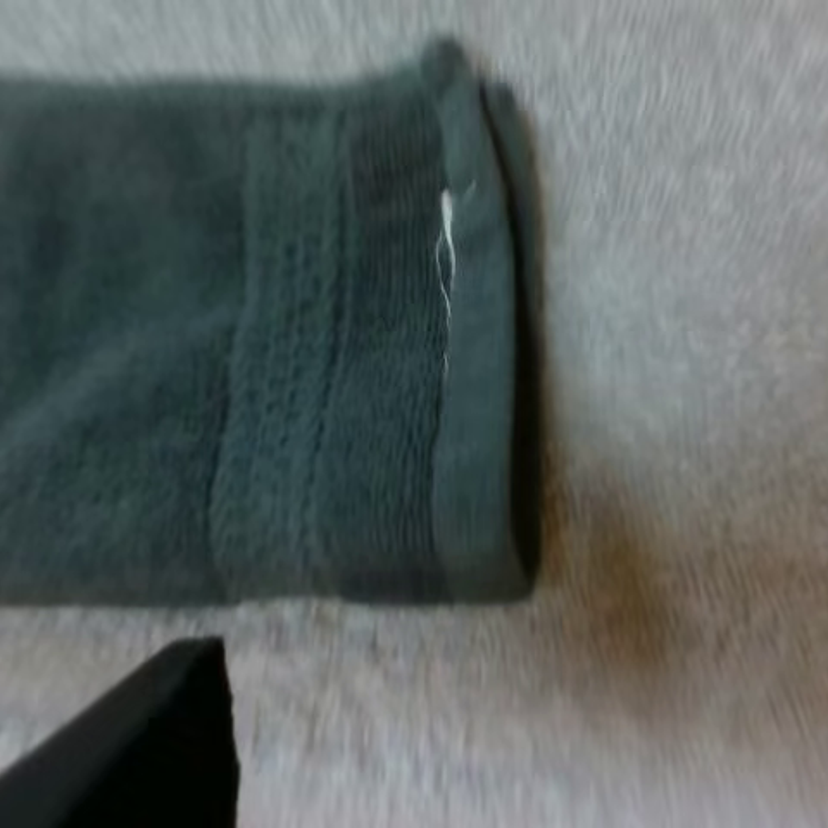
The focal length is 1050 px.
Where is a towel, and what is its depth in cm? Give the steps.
Pixel: (232, 311)
Edge pixels: (229, 83), (234, 601)
Apparent span = √((234 - 229)² + (601 - 83)²) = 518 px
True span ≈ 13.8 cm
Depth = focal length × true span / apparent span = 1050 × 13.8 / 518 = 28.0 cm
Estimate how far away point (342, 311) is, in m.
0.269
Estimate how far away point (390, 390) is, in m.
0.262
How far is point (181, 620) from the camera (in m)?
0.273
